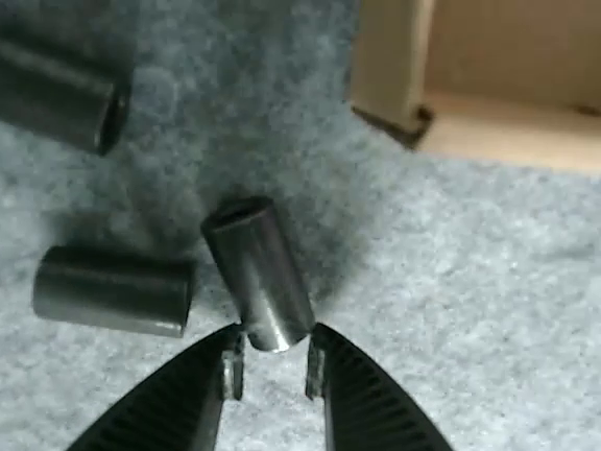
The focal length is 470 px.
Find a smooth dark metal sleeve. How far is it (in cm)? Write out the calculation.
Pixel: (87, 287)
Edges: (35, 280), (189, 301)
Span in pixels = √((189 - 35)² + (301 - 280)²) = 155 px
Actual span ≈ 3.4 cm
Distance = focal length · actual span / span in pixels = 470 · 3.4 / 155 = 10.3 cm
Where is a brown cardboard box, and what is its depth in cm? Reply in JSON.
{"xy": [502, 73], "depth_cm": 10.6}
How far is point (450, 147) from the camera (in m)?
0.062
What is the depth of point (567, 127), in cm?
6.6
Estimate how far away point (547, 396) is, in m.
0.142
